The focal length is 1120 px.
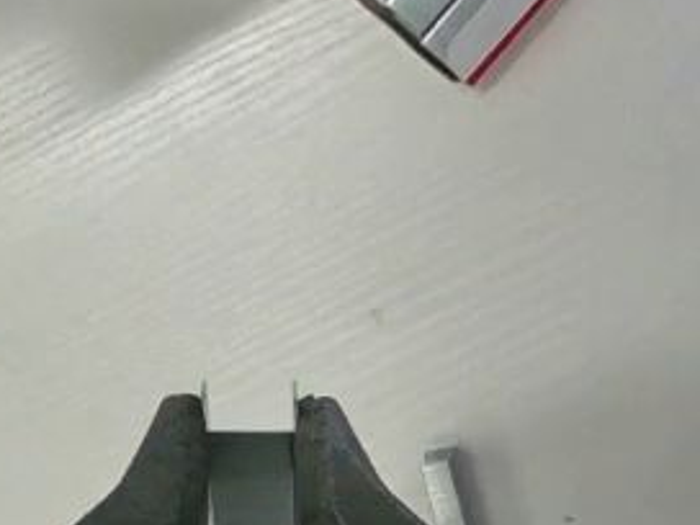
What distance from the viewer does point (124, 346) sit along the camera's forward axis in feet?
0.98

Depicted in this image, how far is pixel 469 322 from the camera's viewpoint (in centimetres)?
28.3

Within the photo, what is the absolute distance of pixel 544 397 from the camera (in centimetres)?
28.2

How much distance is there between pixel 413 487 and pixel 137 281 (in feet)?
0.30

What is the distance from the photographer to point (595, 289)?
27.8 centimetres

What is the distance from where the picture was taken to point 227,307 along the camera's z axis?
0.29 m

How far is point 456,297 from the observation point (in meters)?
0.28

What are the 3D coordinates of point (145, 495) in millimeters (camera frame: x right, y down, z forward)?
(-20, 22, 104)

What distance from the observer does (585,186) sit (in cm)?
27.6

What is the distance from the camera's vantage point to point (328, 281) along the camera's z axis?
0.29 m

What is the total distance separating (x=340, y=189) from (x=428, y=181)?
0.02 m

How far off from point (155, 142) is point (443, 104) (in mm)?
76

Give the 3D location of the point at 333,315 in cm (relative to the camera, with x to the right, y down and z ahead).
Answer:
(-0.5, 1.4, 28.8)

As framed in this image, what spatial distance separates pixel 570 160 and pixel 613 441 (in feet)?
0.23

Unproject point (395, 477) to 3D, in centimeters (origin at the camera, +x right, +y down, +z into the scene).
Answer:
(1.1, 5.6, 29.0)

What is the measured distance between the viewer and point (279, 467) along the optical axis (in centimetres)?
12.6

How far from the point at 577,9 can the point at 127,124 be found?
11.7 cm

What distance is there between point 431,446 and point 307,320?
0.04 meters
